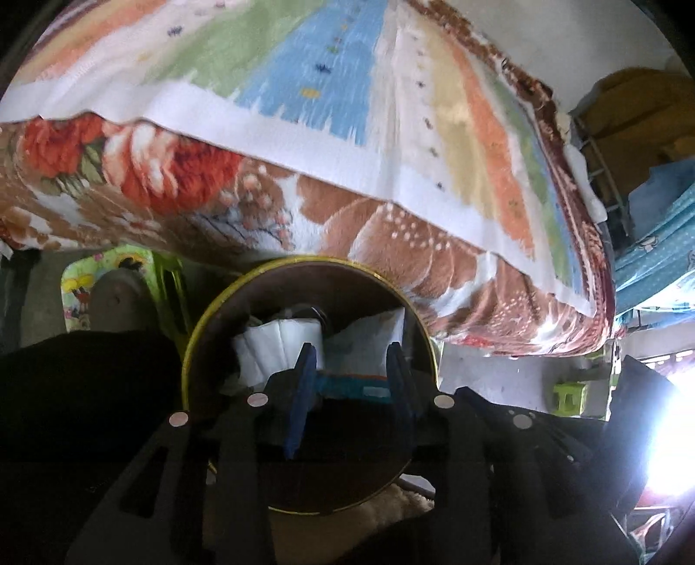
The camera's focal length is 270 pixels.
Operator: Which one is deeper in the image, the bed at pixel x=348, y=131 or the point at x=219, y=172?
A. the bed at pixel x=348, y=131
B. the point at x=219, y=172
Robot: A. the bed at pixel x=348, y=131
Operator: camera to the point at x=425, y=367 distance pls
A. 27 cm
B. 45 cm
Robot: A. 27 cm
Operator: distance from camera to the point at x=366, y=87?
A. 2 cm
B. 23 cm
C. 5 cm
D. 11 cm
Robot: B. 23 cm
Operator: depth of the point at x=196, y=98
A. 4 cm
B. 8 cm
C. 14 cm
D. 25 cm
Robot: C. 14 cm
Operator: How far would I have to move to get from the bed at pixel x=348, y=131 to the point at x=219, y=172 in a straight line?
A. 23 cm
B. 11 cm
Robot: B. 11 cm
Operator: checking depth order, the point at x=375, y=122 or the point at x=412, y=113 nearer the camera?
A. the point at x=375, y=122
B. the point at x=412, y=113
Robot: A. the point at x=375, y=122
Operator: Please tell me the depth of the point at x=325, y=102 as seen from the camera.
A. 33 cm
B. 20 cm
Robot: B. 20 cm
